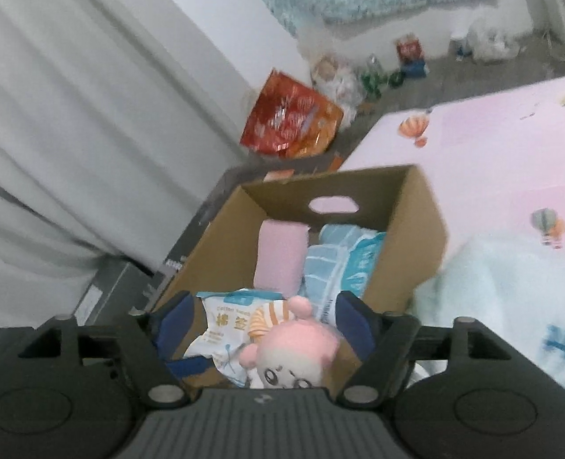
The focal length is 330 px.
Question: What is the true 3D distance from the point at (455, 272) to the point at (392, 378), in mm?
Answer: 191 mm

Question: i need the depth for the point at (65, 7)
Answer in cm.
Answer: 107.0 cm

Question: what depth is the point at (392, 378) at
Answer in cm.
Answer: 6.3 cm

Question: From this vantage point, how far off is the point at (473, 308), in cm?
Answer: 18.8 cm

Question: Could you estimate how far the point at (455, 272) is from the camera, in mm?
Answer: 222 mm

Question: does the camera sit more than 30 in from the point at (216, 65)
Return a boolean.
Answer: true

